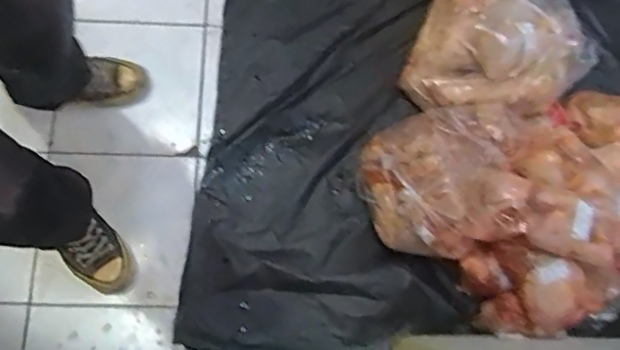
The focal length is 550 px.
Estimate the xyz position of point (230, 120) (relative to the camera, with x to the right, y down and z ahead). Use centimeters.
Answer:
(-16.3, -11.3, 112.1)

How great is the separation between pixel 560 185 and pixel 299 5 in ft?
2.088

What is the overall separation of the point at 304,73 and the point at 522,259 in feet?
1.819

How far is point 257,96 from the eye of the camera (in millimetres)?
1141

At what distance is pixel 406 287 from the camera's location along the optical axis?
3.371ft

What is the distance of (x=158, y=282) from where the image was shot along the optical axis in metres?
1.040

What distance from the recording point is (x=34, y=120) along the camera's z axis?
41.41 inches

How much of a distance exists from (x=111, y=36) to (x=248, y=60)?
28.7 centimetres

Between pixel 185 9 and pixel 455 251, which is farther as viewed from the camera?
pixel 185 9

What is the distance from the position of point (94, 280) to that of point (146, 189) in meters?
0.196

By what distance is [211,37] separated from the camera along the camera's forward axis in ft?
3.791

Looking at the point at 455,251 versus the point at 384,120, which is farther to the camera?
the point at 384,120

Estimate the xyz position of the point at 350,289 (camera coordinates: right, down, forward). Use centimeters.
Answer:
(7.5, 21.5, 103.8)

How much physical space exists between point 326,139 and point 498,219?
14.12 inches

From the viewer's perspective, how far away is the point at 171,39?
114.3 centimetres

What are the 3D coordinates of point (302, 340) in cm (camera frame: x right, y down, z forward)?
(-1.5, 30.7, 102.6)

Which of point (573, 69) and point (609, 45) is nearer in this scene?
point (573, 69)

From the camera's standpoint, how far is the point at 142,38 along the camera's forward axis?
3.713 ft

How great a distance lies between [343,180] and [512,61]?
15.04 inches

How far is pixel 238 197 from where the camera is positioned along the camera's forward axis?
1.082 meters

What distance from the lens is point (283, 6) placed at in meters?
1.181
